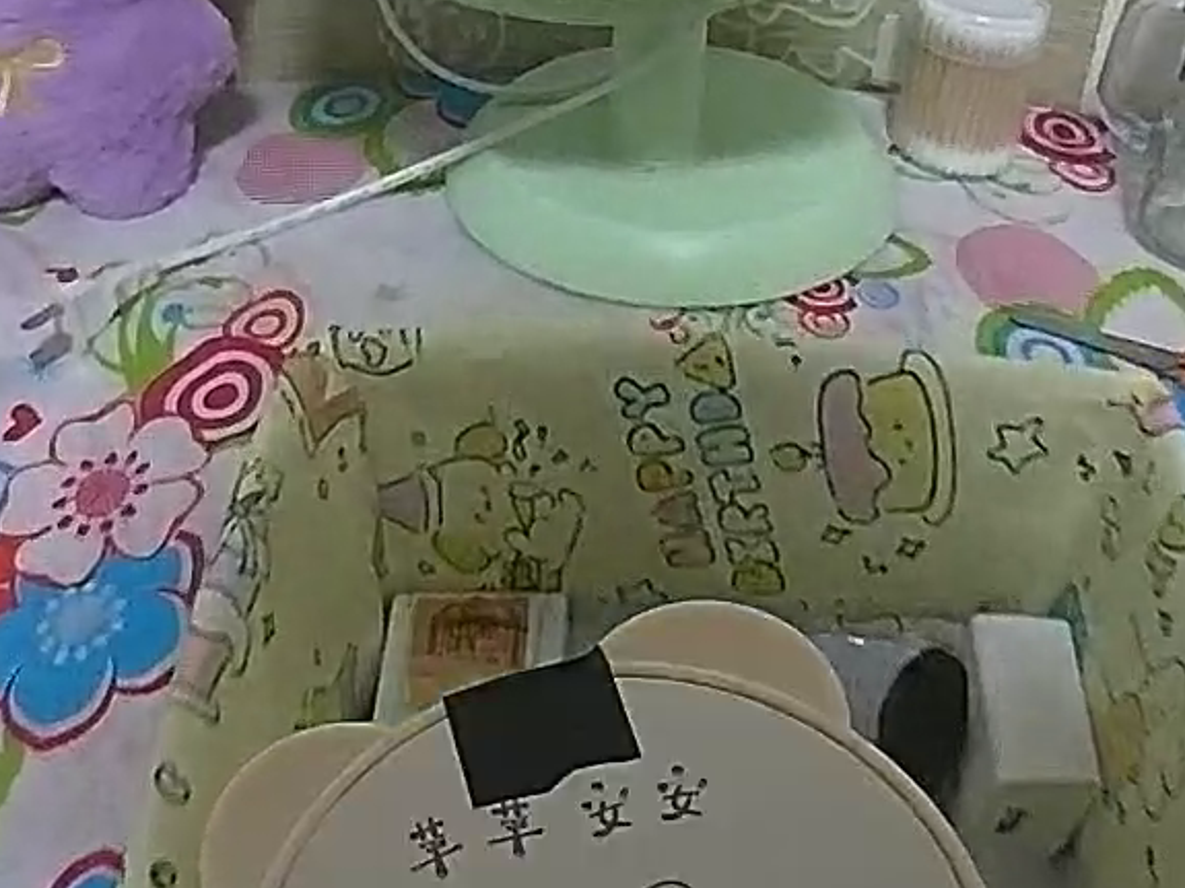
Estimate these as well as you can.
1. I'm curious how long the small white box at pixel (1029, 790) is.
2.1 inches
2. Measure the straight-line distance from the purple plush at pixel (79, 46) to the small white box at pixel (1029, 790).
16.4 inches
3. Which is closest to the camera between the purple plush and the small white box at pixel (1029, 790)?
the small white box
